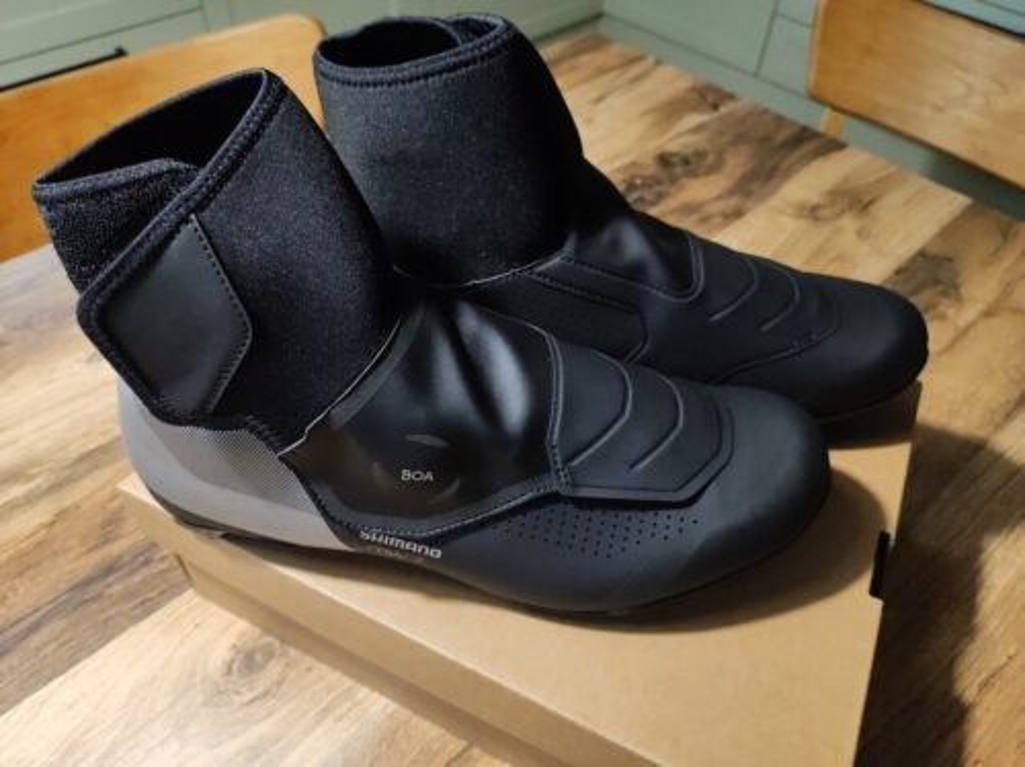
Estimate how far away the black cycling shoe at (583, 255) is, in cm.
33.8
